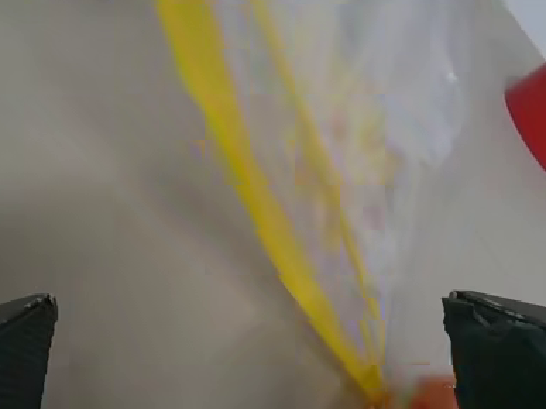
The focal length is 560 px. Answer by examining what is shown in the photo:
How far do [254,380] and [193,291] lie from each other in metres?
0.026

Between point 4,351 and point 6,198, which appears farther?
point 6,198

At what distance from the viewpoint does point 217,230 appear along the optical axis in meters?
0.149

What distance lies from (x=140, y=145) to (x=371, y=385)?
94 millimetres

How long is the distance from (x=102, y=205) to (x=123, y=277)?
0.019m

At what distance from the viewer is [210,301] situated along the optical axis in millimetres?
135

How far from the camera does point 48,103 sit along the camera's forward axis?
0.431 ft

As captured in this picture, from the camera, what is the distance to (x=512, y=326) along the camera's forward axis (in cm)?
8.1

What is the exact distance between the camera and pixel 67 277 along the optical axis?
109mm

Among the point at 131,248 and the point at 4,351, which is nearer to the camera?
the point at 4,351

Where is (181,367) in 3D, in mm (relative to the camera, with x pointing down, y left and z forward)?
(36, 20, 119)

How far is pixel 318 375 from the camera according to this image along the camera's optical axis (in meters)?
0.148

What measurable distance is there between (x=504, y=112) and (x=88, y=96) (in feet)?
1.124

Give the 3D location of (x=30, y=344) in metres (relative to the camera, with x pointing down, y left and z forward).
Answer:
(0.022, 0.039, 0.083)

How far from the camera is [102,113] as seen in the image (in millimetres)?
141

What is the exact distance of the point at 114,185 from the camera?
5.22 inches

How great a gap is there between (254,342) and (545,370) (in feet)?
0.256

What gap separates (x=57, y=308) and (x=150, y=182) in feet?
0.156

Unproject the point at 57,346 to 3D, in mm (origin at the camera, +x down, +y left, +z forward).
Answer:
(26, 40, 98)

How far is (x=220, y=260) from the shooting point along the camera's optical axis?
0.145 metres
